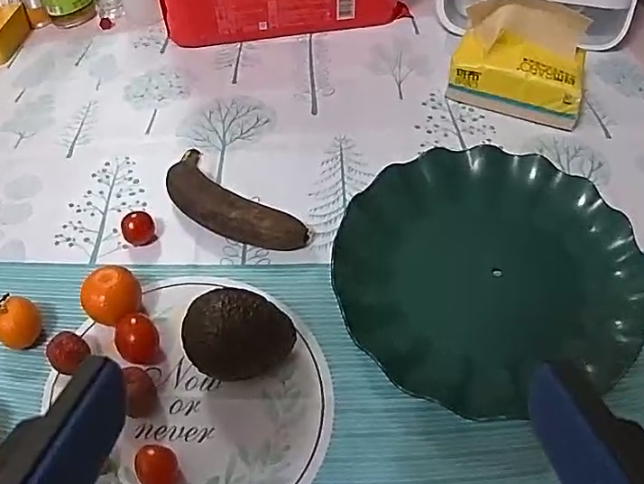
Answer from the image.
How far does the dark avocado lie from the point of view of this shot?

about 313 mm

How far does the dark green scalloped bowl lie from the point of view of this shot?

about 394 mm

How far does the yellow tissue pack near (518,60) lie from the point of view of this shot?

about 488 mm

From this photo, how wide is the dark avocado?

about 66 mm

